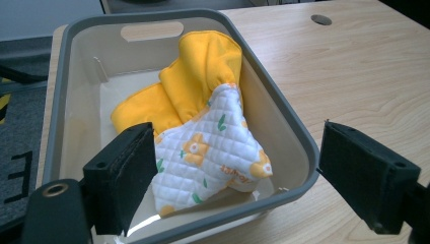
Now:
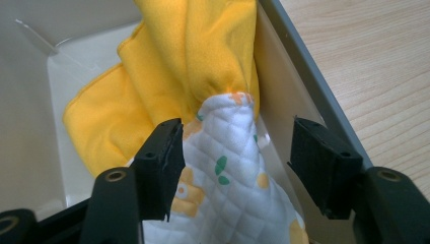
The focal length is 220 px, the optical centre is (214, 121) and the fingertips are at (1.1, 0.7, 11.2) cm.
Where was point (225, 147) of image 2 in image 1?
[224, 110]
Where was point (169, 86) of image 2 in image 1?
[191, 91]
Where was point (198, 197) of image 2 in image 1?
[204, 150]
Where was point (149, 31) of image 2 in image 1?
[184, 60]
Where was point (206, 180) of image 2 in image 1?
[211, 137]
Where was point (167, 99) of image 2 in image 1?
[189, 98]
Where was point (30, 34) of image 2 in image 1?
[99, 66]
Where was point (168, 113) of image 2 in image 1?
[189, 107]
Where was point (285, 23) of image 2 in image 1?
[260, 68]
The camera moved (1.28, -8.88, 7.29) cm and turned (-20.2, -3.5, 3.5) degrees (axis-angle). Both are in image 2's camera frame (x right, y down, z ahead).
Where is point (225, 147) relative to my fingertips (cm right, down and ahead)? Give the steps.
Match in image 1: (224, 110)
Lens distortion: small
Without the rotation = (224, 110) rotated by (20.2, 3.5, -3.5) degrees = (236, 26)
Parallax in y = 26 - 147 = -121 px
Pixels from centre = 26 - 121 = -95 px
Depth = (focal length × move down - pixels from centre × move ahead) / parallax = (220 × (-8.88) - (-95) × 7.29) / (-121) = (-1953.6 - (-692.55)) / (-121) = -1261.05 / (-121) = 10.4 cm
Right of the camera = (x - centre x) × depth / focal length = (225 - 214) × 10.4 / 220 = 0.5 cm
Down from the camera = (y - centre y) × depth / focal length = (147 - 121) × 10.4 / 220 = 1.2 cm
Offset = (right, down, depth) - fingertips = (0.5, 1.2, 10.4) - (1.1, 0.7, 11.2) = (-0.6, 0.5, -0.8) cm
Between the fingers? yes
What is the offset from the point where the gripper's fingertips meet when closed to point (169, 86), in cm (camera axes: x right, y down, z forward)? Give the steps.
Match in image 1: (191, 91)
Lens distortion: small
Without the rotation = (191, 91) rotated by (20.2, 3.5, -3.5) degrees = (198, 6)
Parallax in y = 6 - 86 = -80 px
Pixels from centre = 6 - 121 = -115 px
Depth = (focal length × move down - pixels from centre × move ahead) / parallax = (220 × (-8.88) - (-115) × 7.29) / (-80) = (-1953.6 - (-838.35)) / (-80) = -1115.25 / (-80) = 13.9 cm
Right of the camera = (x - centre x) × depth / focal length = (169 - 214) × 13.9 / 220 = -2.8 cm
Down from the camera = (y - centre y) × depth / focal length = (86 - 121) × 13.9 / 220 = -2.2 cm
Offset = (right, down, depth) - fingertips = (-2.8, -2.2, 13.9) - (1.1, 0.7, 11.2) = (-3.9, -2.9, 2.7) cm
Between the fingers? no
